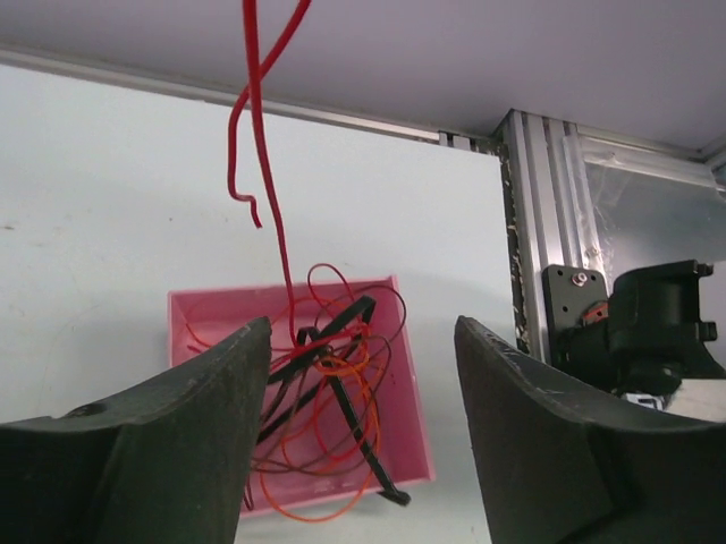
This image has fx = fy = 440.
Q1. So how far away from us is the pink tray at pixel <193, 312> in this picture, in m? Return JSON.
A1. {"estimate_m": 0.346}

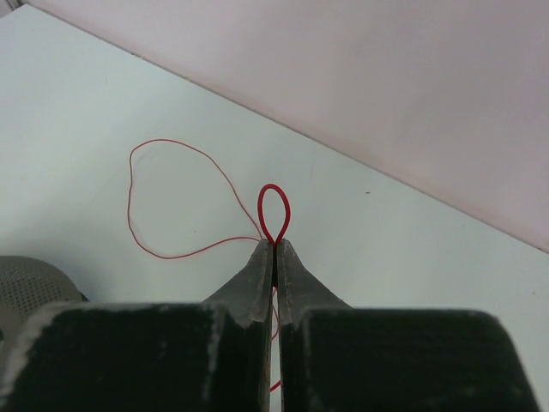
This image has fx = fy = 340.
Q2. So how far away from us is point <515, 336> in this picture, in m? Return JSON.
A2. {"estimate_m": 0.437}

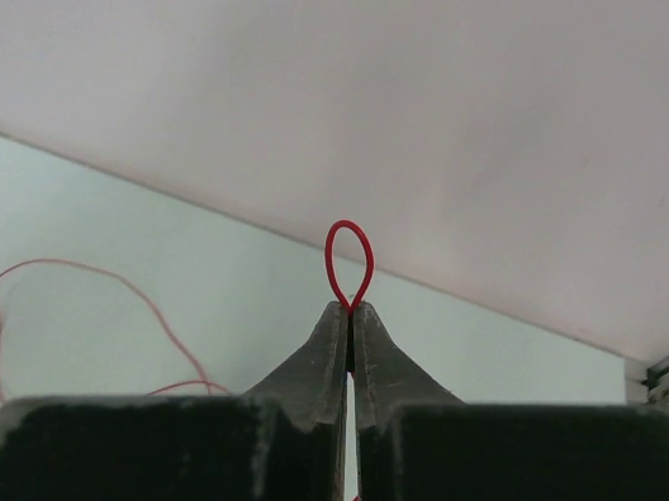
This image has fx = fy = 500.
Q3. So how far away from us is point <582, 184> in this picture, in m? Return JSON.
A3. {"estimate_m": 0.432}

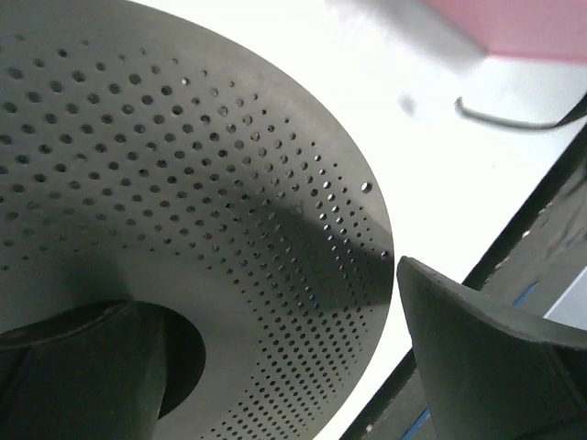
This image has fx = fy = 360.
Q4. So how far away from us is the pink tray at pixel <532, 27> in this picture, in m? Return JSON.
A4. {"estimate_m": 0.144}

